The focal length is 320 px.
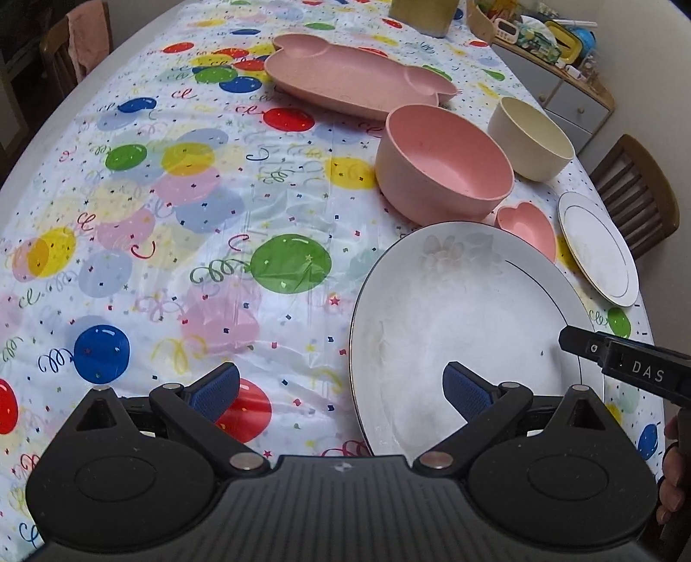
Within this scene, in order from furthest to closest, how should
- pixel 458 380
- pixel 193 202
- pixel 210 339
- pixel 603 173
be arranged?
pixel 603 173 > pixel 193 202 > pixel 210 339 > pixel 458 380

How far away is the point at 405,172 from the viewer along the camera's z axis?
0.204 metres

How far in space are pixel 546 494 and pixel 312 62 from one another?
1.412ft

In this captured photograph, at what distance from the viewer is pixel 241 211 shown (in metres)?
0.220

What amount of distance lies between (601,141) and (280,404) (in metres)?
1.333

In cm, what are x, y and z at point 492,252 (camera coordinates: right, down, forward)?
(11.2, -2.7, 22.2)

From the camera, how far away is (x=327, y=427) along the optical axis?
0.168 meters

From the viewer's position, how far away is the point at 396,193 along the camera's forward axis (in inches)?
8.89

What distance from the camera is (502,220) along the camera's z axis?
259 mm

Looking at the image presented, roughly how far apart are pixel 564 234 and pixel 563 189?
4.50 inches

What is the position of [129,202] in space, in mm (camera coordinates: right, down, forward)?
(-165, -66, 206)

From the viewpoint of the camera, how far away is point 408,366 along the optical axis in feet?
0.632

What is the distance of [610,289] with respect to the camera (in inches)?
10.68

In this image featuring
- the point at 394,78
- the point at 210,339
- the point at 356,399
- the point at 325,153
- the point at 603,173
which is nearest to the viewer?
the point at 356,399

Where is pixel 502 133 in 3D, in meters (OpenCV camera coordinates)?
(0.176, -0.170, 0.295)

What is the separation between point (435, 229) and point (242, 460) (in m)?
0.182

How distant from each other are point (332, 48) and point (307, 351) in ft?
1.223

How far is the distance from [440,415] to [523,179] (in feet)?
0.947

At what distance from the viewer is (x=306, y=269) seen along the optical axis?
20.9cm

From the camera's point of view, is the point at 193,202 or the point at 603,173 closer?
the point at 193,202

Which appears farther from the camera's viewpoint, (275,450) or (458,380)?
(275,450)

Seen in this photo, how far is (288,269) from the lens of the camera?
8.15 inches

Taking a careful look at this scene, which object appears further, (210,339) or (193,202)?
(193,202)
